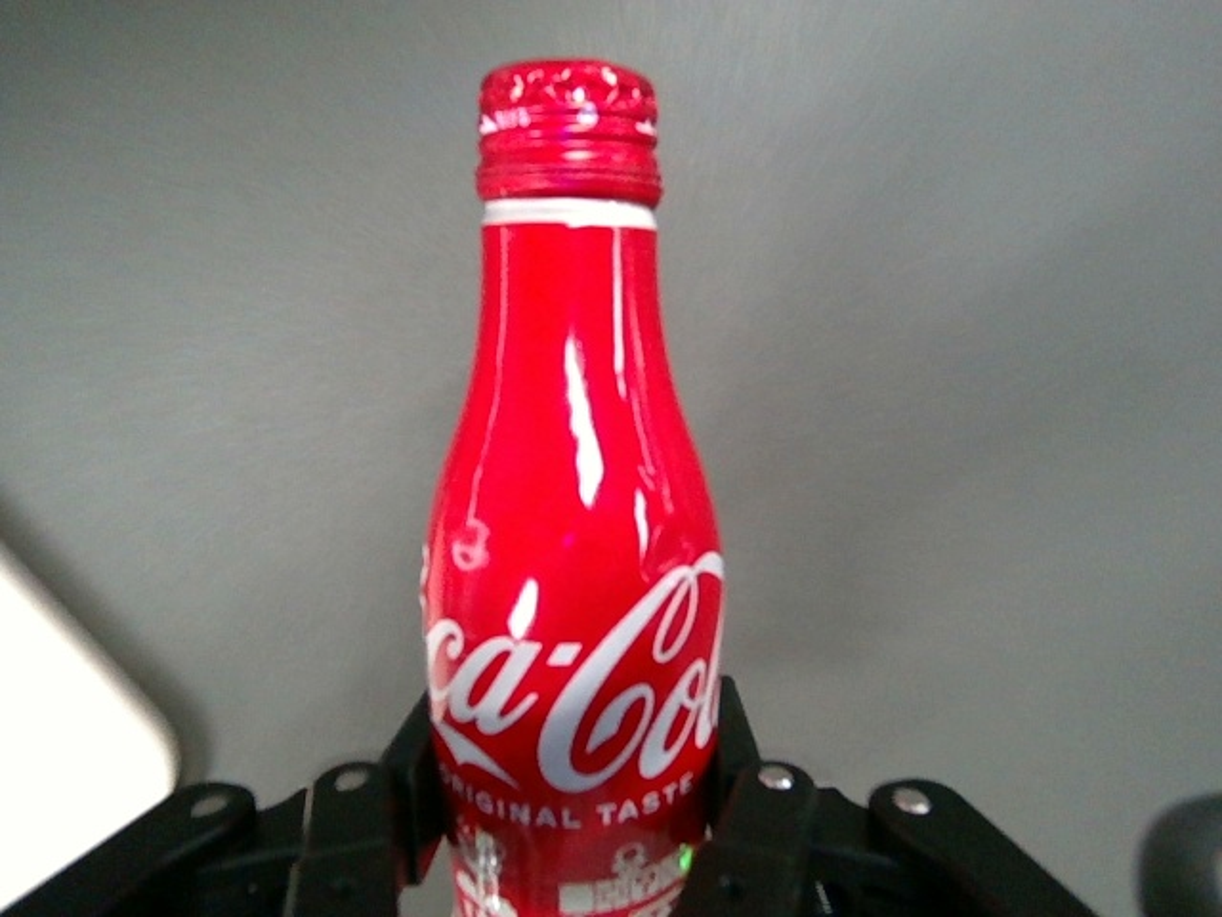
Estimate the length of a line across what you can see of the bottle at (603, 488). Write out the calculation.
Physical span ≈ 3.9 cm
Edges: (440, 488), (705, 488)
Apparent span = 705 - 440 = 265 px
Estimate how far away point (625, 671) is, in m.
0.099
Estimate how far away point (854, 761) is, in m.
0.298
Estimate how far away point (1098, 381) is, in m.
0.275
